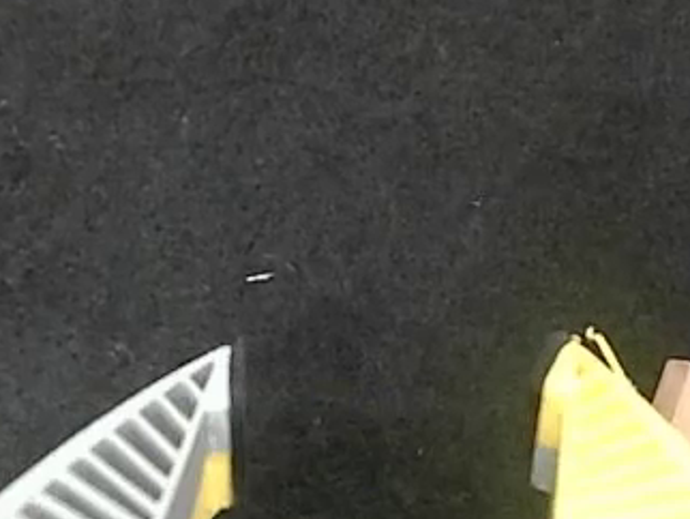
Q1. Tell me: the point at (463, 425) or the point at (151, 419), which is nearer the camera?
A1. point at (151, 419)

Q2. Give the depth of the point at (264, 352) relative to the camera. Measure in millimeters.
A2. 157

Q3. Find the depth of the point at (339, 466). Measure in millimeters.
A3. 159

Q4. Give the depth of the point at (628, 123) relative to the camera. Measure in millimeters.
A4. 177

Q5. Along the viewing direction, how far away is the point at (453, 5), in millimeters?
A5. 170

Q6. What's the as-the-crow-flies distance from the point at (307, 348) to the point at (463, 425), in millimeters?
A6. 30

